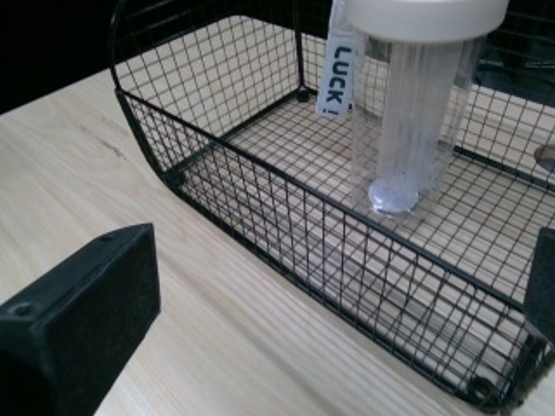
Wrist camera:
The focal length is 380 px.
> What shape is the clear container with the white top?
It's an upright cylinder.
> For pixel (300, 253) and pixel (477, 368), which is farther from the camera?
pixel (300, 253)
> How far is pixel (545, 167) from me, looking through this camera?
32.2 cm
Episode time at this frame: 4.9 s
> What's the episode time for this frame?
4.9 s
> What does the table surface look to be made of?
Light-colored wood
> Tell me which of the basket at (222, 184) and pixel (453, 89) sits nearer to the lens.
pixel (453, 89)
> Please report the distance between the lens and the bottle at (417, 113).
21.3 cm
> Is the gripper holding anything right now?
No, nothing between the jaws
